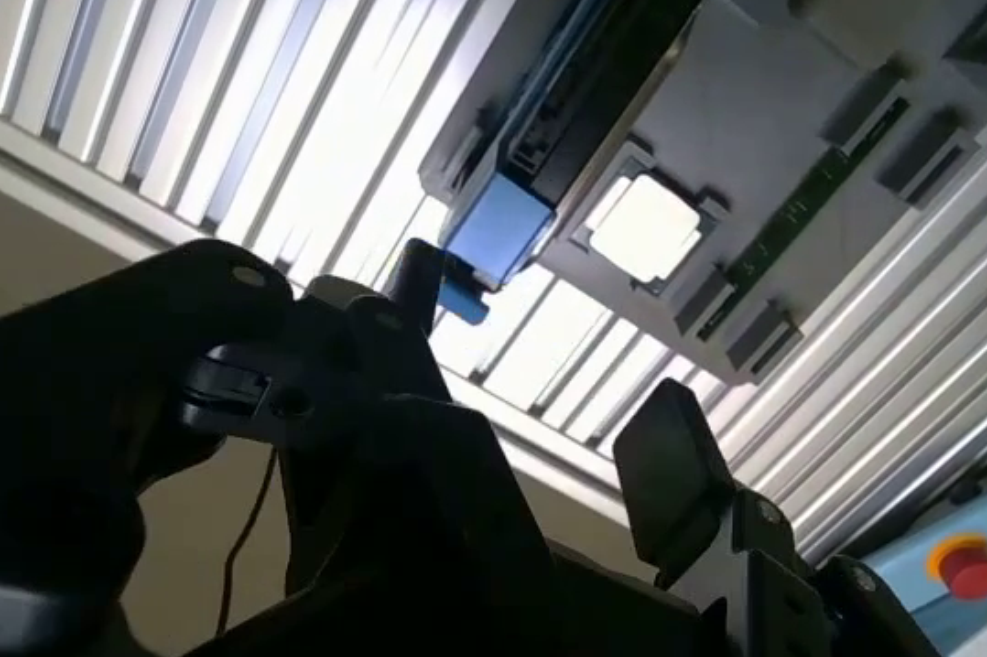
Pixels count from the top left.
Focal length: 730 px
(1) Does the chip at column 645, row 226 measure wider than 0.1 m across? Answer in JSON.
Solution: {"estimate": false}
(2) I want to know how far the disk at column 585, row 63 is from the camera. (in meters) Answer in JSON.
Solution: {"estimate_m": 0.184}
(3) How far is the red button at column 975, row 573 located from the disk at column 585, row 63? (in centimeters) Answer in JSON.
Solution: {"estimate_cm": 36.5}
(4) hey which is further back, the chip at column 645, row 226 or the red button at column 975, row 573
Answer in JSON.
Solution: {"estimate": "red button"}
